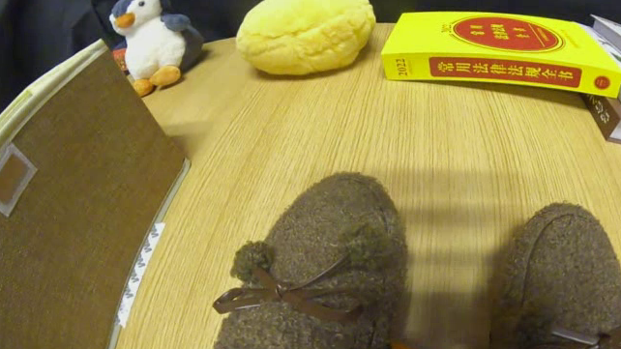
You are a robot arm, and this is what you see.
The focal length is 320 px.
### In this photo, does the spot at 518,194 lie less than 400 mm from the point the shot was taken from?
Yes.

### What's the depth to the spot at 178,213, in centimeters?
Roughly 28 cm.

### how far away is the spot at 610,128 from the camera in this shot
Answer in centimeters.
Around 21 cm.

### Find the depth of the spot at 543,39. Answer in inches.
Estimated at 10 in.

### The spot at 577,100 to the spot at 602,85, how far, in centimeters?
Straight line: 5 cm.

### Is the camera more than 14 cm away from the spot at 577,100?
Yes.

